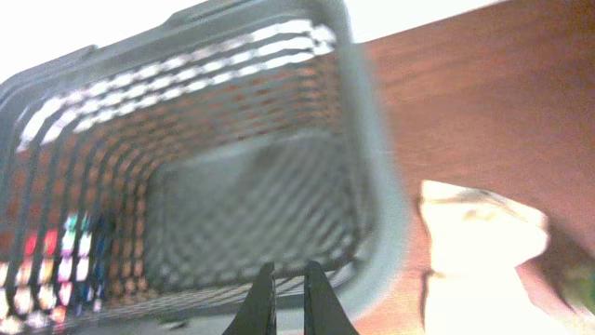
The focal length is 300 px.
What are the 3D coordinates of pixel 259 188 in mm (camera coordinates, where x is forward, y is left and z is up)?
(501, 58, -37)

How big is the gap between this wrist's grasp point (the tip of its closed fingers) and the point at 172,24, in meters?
0.301

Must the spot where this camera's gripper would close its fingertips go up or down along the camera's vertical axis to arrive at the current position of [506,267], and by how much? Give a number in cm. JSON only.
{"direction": "down", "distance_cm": 9.2}

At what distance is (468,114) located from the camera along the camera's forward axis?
47.1cm

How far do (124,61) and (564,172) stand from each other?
58.5cm

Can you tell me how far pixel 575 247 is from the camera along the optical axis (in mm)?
382

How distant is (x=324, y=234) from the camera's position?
451mm

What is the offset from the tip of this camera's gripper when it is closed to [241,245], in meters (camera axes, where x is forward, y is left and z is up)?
(0.383, 0.085, -0.090)

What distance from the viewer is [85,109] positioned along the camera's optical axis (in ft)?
1.346

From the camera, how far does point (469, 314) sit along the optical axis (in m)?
0.367

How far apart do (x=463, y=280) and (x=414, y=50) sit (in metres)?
0.381

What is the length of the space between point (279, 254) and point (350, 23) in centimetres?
33.7

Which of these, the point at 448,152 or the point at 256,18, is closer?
the point at 256,18

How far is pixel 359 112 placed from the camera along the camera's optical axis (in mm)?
211

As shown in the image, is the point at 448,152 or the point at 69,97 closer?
the point at 69,97

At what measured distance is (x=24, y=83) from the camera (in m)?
0.368

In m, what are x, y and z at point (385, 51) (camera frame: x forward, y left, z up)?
(0.547, -0.165, 0.208)

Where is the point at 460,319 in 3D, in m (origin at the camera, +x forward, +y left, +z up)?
(0.371, -0.206, -0.190)

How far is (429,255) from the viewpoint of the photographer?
42.3 centimetres

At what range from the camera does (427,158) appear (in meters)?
0.467

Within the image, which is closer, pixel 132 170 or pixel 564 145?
pixel 564 145

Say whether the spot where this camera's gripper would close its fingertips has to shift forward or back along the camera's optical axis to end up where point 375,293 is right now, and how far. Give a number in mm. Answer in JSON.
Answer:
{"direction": "forward", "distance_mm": 74}

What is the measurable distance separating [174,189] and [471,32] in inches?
23.21

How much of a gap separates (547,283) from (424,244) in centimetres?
14.8

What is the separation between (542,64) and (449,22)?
0.530 feet

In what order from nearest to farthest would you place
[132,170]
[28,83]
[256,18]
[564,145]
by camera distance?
[256,18], [28,83], [564,145], [132,170]

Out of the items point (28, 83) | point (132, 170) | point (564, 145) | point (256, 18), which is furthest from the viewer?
point (132, 170)
